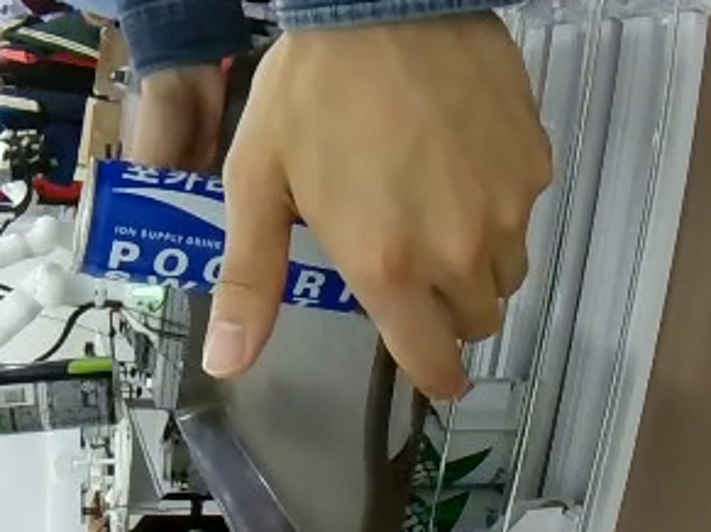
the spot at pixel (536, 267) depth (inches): 22.5
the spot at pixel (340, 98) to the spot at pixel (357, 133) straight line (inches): 0.5
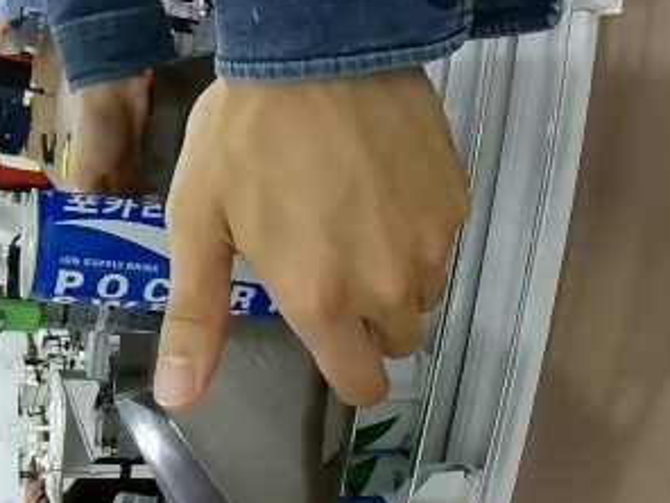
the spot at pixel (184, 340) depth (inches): 11.4
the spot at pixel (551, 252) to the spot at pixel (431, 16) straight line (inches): 9.9
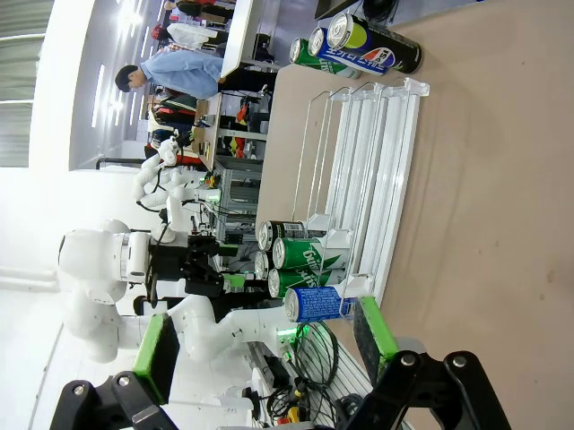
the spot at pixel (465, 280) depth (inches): 13.8
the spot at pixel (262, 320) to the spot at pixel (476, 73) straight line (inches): 36.8
